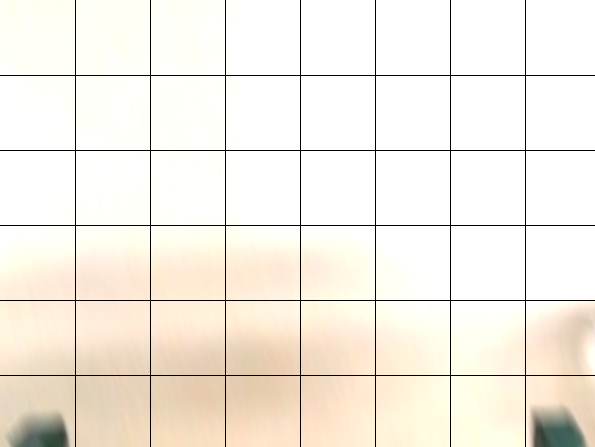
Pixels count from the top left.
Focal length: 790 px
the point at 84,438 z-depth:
590 millimeters
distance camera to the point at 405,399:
565 millimeters
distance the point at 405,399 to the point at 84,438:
231 millimeters
